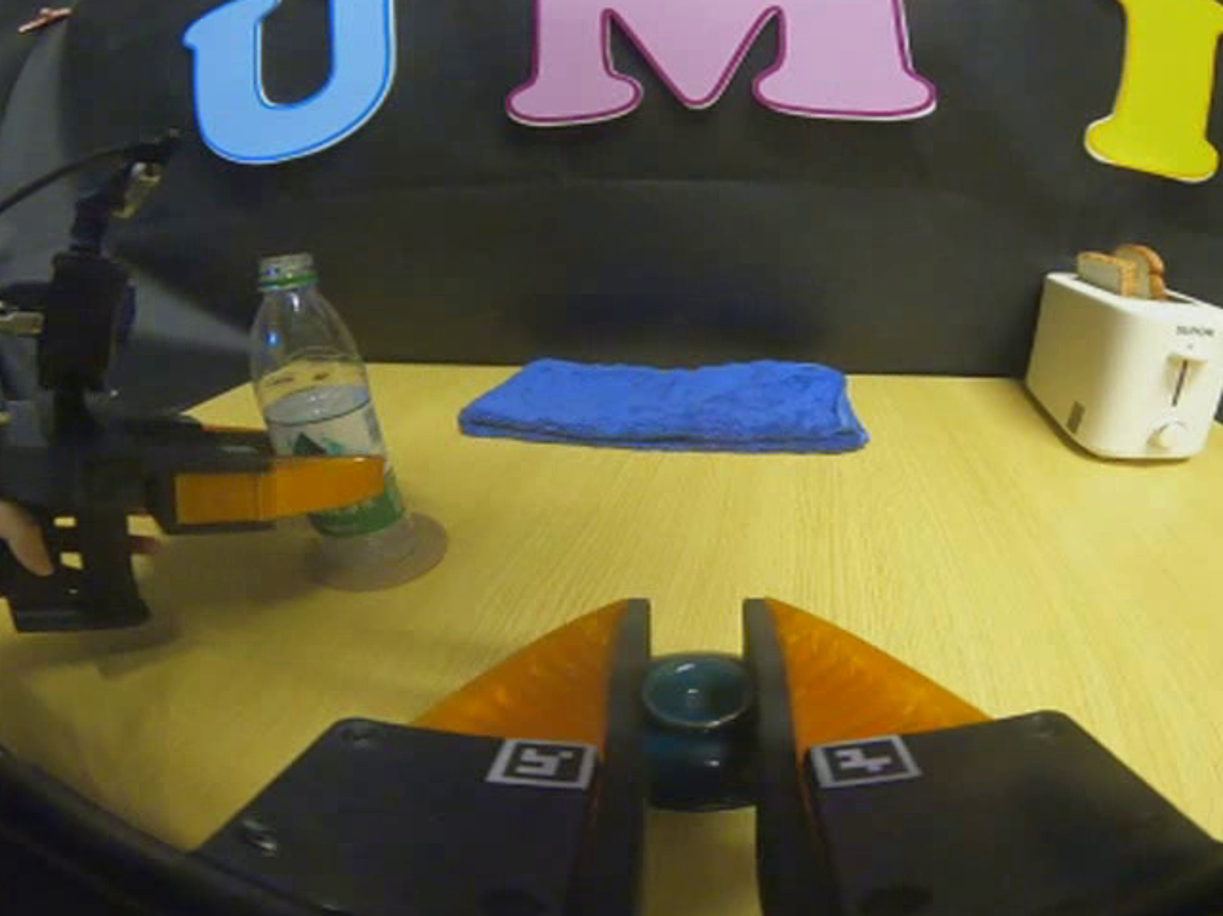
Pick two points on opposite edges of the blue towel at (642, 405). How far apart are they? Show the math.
Actual size ≈ 36.3 cm
Opposite edges: (472, 404), (850, 407)
Apparent size = √((850 - 472)² + (407 - 404)²) = 378 px
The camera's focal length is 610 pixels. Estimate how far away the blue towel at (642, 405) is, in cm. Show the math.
Depth = focal length × actual size / apparent size = 610 × 36.3 / 378 = 58.6 cm
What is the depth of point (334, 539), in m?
0.316
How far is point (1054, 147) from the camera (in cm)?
49.8
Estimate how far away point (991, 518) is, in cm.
40.1
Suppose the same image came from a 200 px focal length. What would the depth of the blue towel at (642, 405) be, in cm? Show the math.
Depth = focal length × actual size / apparent size = 200 × 36.3 / 378 = 19.2 cm
